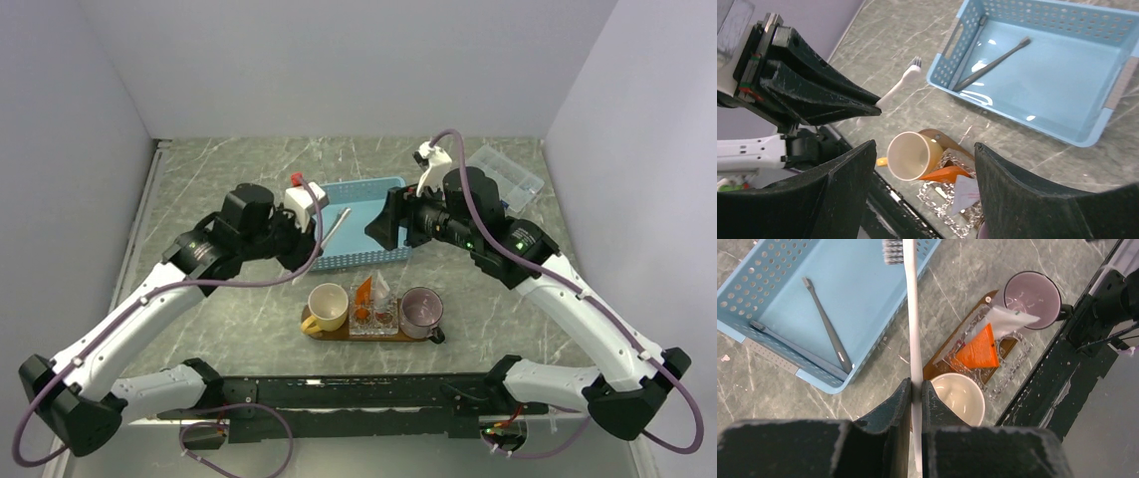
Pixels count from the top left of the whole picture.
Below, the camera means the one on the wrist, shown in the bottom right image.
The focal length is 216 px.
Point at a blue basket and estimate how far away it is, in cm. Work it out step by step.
Location: (767, 269)
Endpoints: (748, 253), (883, 335)
Size in pixels = sqrt((883 - 748)^2 + (335 - 253)^2) = 158 px
Actual size: about 21.3 cm
Depth = focal length * actual size / size in pixels = 216 * 21.3 / 158 = 29.1 cm
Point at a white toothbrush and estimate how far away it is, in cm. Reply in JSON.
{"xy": [913, 328], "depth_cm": 12.6}
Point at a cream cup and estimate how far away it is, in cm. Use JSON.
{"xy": [961, 396], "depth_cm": 28.1}
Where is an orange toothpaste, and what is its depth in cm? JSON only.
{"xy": [978, 351], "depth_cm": 25.1}
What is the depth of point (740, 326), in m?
0.305
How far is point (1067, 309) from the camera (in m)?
0.323
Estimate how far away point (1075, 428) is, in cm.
41.1
